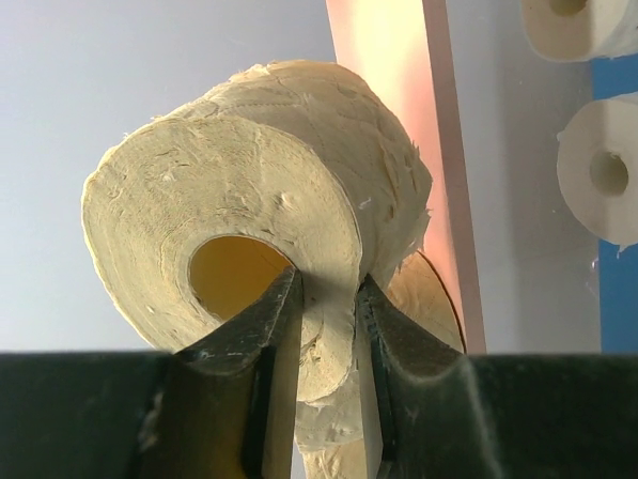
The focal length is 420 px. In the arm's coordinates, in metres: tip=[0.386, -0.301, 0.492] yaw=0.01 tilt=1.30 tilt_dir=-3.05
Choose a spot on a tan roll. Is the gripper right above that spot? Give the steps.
Tan roll: pixel (289, 160)
Where the gripper would land: (329, 278)
Gap right in the picture ≈ -0.013 m
Gap up in the picture ≈ 0.049 m
Picture right, in the arm's axes = (cos(yaw), sin(yaw)) = (cos(0.01), sin(0.01)) = (1.000, 0.010)
Picture up, in the arm's axes = (-sin(yaw), cos(yaw)) = (-0.010, 1.000)
Move = gap right × picture right + gap up × picture up = -0.013 × (1.000, 0.010) + 0.049 × (-0.010, 1.000) = (-0.013, 0.049) m
Goal = tip + move = (0.386, -0.301) + (-0.013, 0.049) = (0.373, -0.252) m
Length of the move = √((-0.013)² + 0.049²) = 0.051 m
Lined up (within 0.02 m)? 0.051 ≥ 0.02, so no
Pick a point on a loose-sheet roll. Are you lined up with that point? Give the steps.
Loose-sheet roll: pixel (621, 153)
Where the gripper would land: (329, 278)
Gap right in the picture ≈ -0.084 m, after correcting for the viewing angle (in raw pixels, the point is right of the landing spot)
Gap up in the picture ≈ -0.078 m, after correcting for the viewing angle (in raw pixels, the point is above the landing spot)
Picture right, in the arm's axes = (cos(yaw), sin(yaw)) = (cos(0.01), sin(0.01)) = (1.000, 0.010)
Picture up, in the arm's axes = (-sin(yaw), cos(yaw)) = (-0.010, 1.000)
Move = gap right × picture right + gap up × picture up = -0.084 × (1.000, 0.010) + (-0.078) × (-0.010, 1.000) = (-0.083, -0.079) m
Goal = tip + move = (0.386, -0.301) + (-0.083, -0.079) = (0.303, -0.380) m
Length of the move = √((-0.083)² + (-0.079)²) = 0.115 m
Lined up (within 0.02 m)? 0.115 ≥ 0.02, so no
